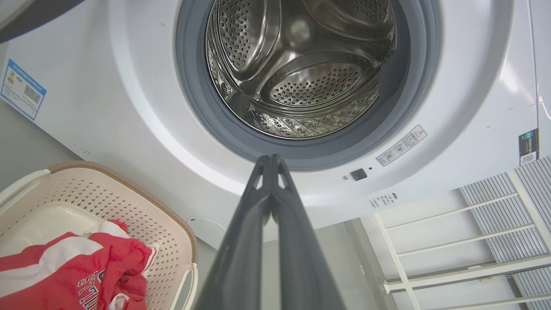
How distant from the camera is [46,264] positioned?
0.297 m

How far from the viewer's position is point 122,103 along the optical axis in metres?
0.337

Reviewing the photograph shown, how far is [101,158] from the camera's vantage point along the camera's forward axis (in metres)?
0.429

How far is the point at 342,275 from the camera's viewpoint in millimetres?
1235

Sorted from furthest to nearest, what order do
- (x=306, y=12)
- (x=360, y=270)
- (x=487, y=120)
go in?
(x=360, y=270)
(x=306, y=12)
(x=487, y=120)

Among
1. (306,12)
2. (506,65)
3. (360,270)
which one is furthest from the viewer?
(360,270)

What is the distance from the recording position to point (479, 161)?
0.308 m

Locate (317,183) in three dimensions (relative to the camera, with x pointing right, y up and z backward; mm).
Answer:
(83, -65, -409)

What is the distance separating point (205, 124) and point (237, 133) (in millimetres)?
59

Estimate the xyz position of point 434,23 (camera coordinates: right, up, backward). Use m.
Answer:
(0.181, 0.143, -0.231)

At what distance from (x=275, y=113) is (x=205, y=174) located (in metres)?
0.415

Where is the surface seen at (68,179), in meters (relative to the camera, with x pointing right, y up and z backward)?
(-0.350, -0.051, -0.346)

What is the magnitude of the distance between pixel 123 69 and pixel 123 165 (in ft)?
0.699

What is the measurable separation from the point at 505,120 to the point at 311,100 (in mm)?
550

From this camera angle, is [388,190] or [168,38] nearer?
[168,38]

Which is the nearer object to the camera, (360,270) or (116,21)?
(116,21)

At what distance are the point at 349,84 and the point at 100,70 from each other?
26.36 inches

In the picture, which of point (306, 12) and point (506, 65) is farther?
point (306, 12)

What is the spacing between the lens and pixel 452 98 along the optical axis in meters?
0.276

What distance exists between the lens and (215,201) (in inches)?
18.03

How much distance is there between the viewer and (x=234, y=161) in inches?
16.02

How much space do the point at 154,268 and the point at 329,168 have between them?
42.7 cm

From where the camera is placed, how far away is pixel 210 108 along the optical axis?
35.1 cm
